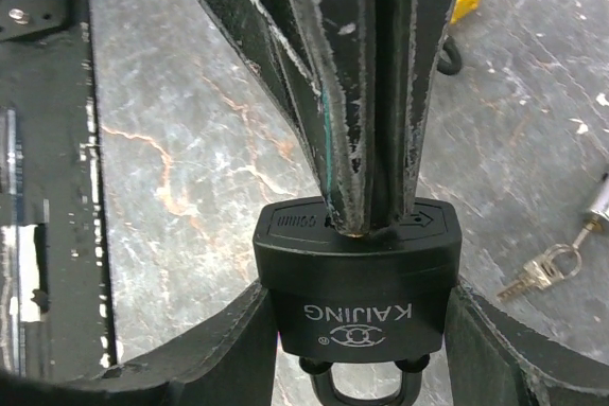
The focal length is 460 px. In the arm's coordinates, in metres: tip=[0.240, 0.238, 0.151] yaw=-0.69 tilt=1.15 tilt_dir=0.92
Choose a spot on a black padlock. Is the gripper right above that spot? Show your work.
Black padlock: pixel (357, 283)
Where the gripper would land: (364, 282)
Offset right in the image ≈ 0.001 m
Offset up in the image ≈ -0.004 m
Image right, in the arm's axes = (cos(yaw), sin(yaw)) = (cos(-0.69), sin(-0.69)) = (0.771, -0.637)
Image up, in the arm's axes = (-sin(yaw), cos(yaw)) = (0.637, 0.771)
Move = offset right · image right + offset up · image up = 0.001 · (0.771, -0.637) + (-0.004) · (0.637, 0.771) = (-0.002, -0.004) m
Target = tip + move = (0.240, 0.238) + (-0.002, -0.004) = (0.238, 0.234) m
Length of the move = √((-0.002)² + (-0.004)²) = 0.004 m
Lined up (within 0.02 m)? 0.004 < 0.02, so yes
